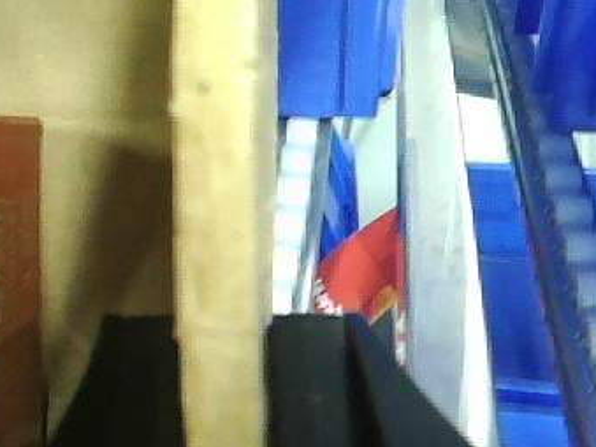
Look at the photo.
**Question:** Find which of the cardboard wall at (227, 97) and point (129, 190) lies farther from the camera.
A. the cardboard wall at (227, 97)
B. point (129, 190)
**Answer:** B

**Question:** i need the depth for point (122, 433)
A. 41.3 cm
B. 9.0 cm
C. 19.3 cm
D. 88.4 cm
**Answer:** B

**Question:** Which one is less deep in the scene, point (461, 280) or point (421, 62)?
A. point (461, 280)
B. point (421, 62)
**Answer:** A

**Question:** From where the camera is, is point (83, 173) the more distant one compared to point (269, 155)?
A. No
B. Yes
**Answer:** B

**Question:** Measure the straight-line distance from point (83, 173) to the cardboard wall at (227, 97).
A. 28.1 cm
B. 18.7 cm
**Answer:** B

**Question:** Work out how far point (584, 32) is from the camera's viewpoint.
A. 35.6 cm
B. 91.1 cm
C. 57.0 cm
D. 145.7 cm
**Answer:** C

**Question:** need distance point (122, 433) to point (461, 280)
A. 44.1 cm
B. 72.2 cm
**Answer:** A

